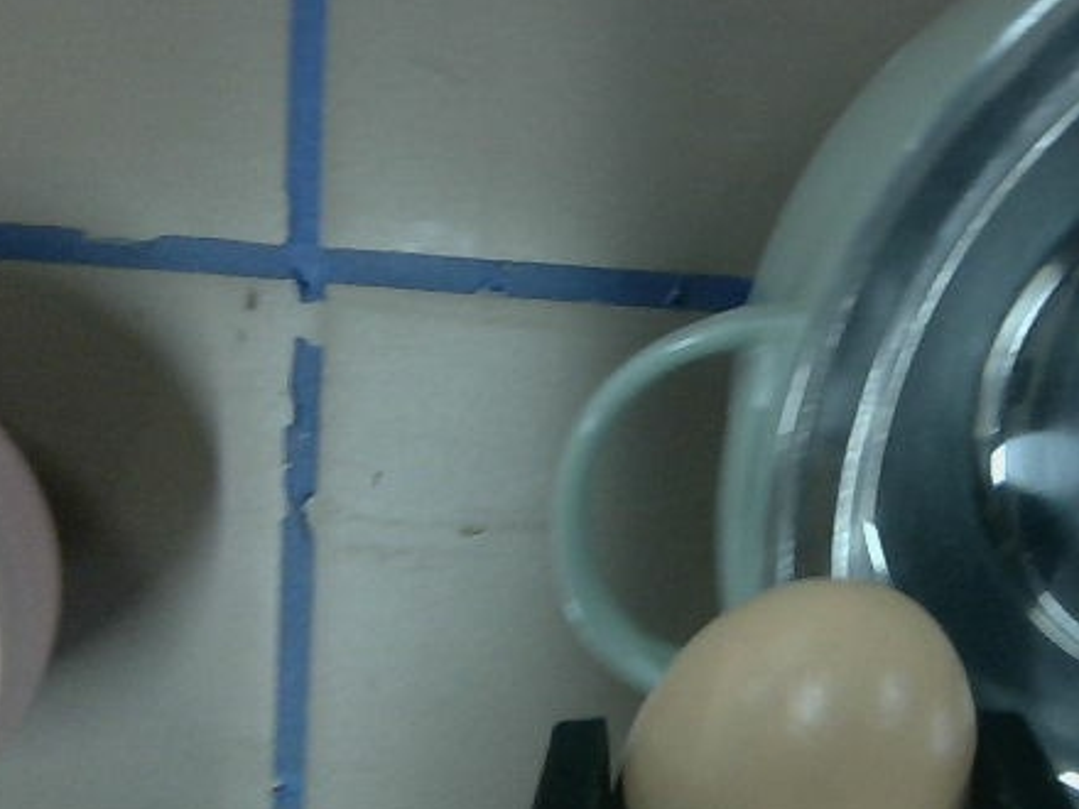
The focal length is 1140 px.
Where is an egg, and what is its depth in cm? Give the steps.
Pixel: (795, 766)
Endpoints: (621, 771), (969, 771)
Span in the image = 969 - 621 = 348 px
Actual span ≈ 4.2 cm
Distance = focal length × actual span / span in the image = 1140 × 4.2 / 348 = 13.8 cm
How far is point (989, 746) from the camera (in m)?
0.14
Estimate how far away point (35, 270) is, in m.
0.31
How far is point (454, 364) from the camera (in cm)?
31.3
